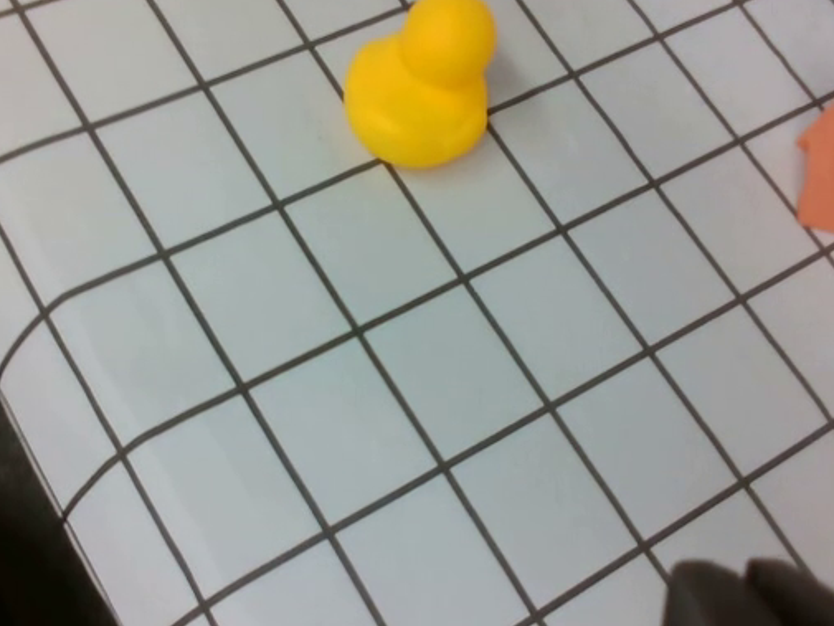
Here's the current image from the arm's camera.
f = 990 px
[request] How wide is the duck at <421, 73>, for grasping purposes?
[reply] 4.4 cm
